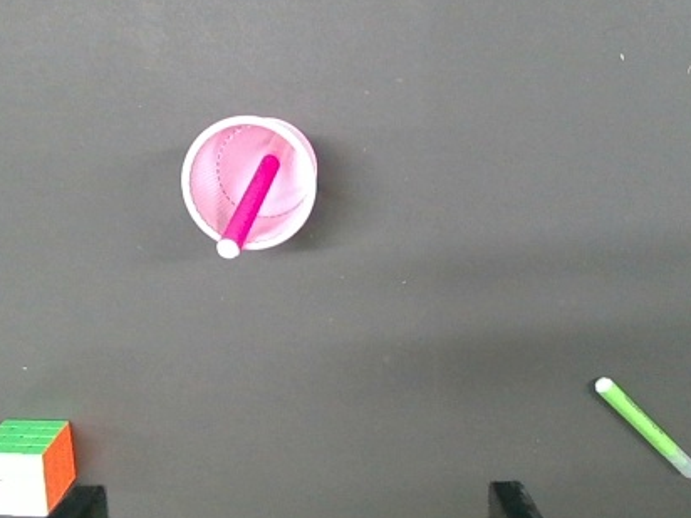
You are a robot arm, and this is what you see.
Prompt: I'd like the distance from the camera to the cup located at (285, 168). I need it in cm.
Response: 52.6 centimeters.

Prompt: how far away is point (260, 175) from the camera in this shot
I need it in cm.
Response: 47.5 centimeters.

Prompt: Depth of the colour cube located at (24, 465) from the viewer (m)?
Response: 0.534 meters.

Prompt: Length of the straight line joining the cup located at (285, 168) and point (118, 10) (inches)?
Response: 6.9 inches.

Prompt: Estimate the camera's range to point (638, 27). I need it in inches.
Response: 19.9 inches.

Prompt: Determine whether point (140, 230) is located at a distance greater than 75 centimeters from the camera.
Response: No.

